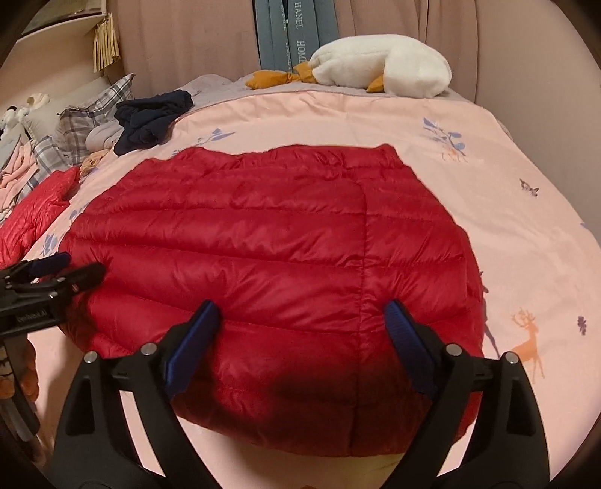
the dark garment at (x=152, y=119) z distance from camera - 56.3 cm
depth reading for the red jacket at (x=271, y=241) - 12.9 cm
camera depth of the plush goose at (x=379, y=66) - 53.7 cm
